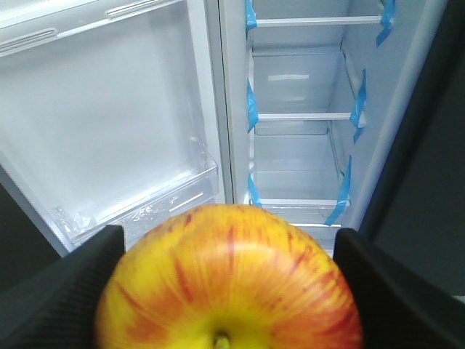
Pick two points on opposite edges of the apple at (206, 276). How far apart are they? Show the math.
Physical size: about 6.1 cm
Opposite edges: (111, 276), (343, 276)
Size in the image = 343 - 111 = 232 px
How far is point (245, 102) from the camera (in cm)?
84.8
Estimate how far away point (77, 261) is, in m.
0.092
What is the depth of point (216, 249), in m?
0.088
